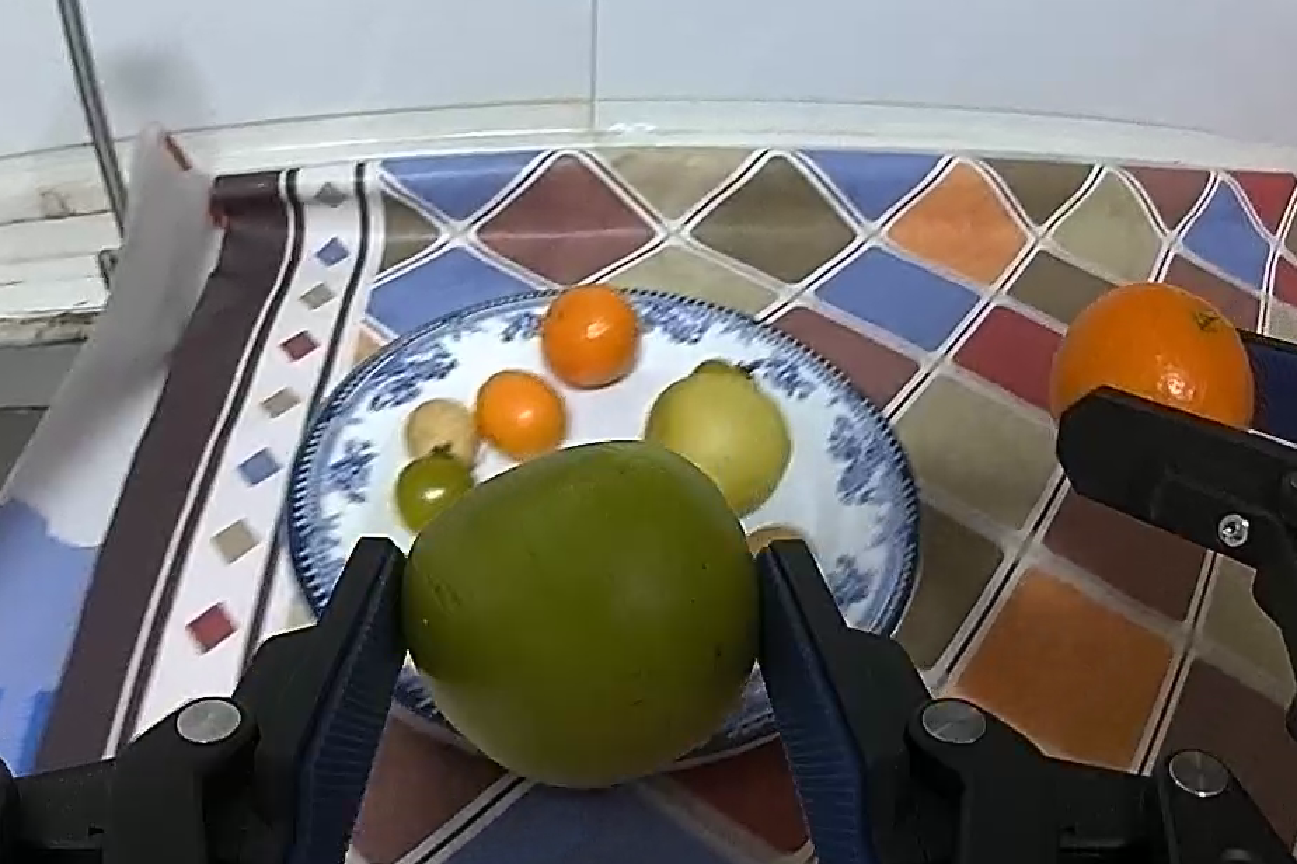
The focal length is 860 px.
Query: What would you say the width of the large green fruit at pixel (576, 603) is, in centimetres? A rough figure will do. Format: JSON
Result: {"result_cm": 5}
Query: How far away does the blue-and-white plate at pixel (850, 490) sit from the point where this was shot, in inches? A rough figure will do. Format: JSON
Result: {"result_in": 11}
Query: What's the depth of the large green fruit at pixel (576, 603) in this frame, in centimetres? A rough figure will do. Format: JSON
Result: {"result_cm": 10}
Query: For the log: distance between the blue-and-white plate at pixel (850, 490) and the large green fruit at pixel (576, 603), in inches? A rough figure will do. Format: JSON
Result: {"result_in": 8}
